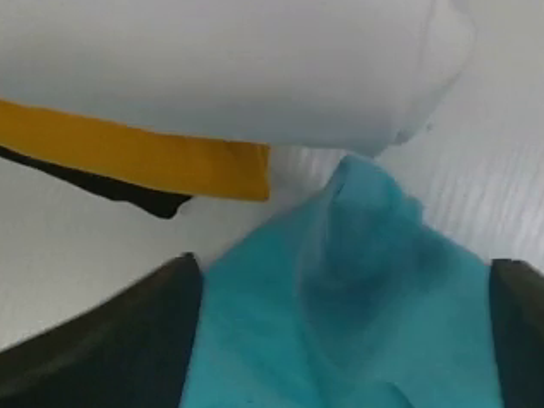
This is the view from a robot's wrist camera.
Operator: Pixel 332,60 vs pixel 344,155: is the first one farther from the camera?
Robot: No.
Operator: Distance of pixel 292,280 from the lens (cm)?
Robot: 25.4
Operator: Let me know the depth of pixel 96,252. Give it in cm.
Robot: 25.3
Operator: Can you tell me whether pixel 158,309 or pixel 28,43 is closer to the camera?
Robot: pixel 158,309
